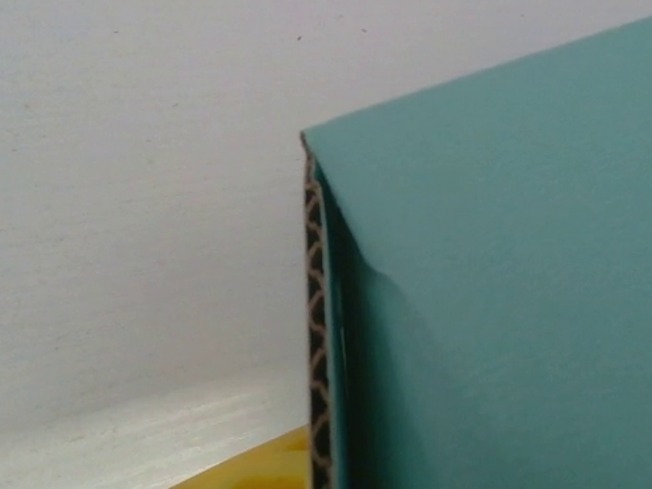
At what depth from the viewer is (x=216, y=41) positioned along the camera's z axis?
127 mm

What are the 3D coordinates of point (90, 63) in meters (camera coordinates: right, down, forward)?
(-0.054, -0.041, 0.120)

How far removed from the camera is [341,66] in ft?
0.45

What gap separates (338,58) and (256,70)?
22 millimetres

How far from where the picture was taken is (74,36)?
11.9 cm

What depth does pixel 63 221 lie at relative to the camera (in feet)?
0.39

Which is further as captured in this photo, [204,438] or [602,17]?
[602,17]

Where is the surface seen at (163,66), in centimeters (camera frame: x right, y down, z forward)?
(-3.8, -4.2, 12.4)

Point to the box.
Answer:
[559,284]

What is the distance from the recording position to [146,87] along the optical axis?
0.403 feet

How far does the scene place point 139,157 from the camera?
0.400 ft

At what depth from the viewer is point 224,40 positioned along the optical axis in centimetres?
12.8

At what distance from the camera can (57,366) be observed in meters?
0.12

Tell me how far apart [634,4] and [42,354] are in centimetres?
19.6

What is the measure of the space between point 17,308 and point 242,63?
7.7 centimetres

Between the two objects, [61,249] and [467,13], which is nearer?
[61,249]

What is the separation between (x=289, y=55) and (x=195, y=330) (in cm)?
7.2
